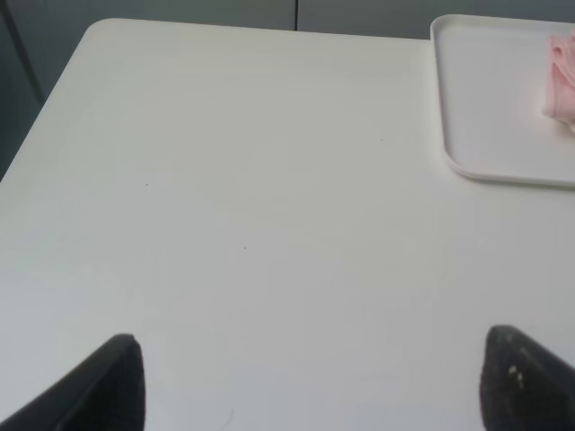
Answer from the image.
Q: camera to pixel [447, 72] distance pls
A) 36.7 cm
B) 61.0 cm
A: B
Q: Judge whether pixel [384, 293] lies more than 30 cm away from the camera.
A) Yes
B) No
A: A
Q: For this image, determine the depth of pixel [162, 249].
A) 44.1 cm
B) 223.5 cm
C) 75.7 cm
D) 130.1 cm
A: A
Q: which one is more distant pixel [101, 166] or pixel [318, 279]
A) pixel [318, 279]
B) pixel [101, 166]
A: B
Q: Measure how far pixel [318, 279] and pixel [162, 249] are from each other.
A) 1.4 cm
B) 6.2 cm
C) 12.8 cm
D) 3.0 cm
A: C
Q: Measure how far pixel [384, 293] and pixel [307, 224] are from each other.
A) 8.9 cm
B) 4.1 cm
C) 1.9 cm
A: A
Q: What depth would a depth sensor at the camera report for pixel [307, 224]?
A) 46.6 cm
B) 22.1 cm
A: A
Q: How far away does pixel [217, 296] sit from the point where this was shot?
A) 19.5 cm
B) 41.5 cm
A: B
